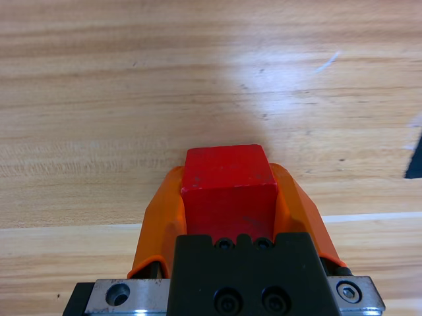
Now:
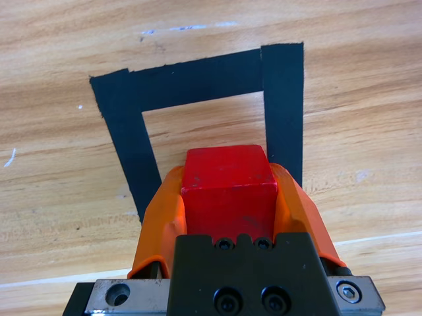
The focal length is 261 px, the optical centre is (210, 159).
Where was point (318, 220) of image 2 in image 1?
on the gripper
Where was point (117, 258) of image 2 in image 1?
[357, 200]
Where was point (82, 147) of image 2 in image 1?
[411, 60]
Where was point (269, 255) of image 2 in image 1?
on the gripper
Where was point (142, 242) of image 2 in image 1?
on the gripper
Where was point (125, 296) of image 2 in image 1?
on the gripper
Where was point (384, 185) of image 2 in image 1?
out of view
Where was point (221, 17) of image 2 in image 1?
out of view
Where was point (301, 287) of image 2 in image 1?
on the gripper
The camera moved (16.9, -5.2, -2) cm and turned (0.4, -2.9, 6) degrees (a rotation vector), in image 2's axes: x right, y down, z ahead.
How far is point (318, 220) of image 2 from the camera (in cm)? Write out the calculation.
Match in image 1: it moves with the camera, so can't triangulate
Depth by eye ≈ 9.8 cm
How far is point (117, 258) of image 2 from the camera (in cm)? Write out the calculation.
Match in image 1: (357, 200)
Lens distortion: small
Without the rotation = (357, 200) rotated by (-0.4, 2.9, -6) degrees = (379, 186)
Disparity in x = 379 - 117 = 262 px
Pixels from centre = 379 - 210 = 169 px
Depth = (focal length · move right - pixels from centre · move ahead) / disparity = (261 · 16.9 - 169 · (-2)) / 262 = (4410.9 - (-338)) / 262 = 4748.9 / 262 = 18.1 cm
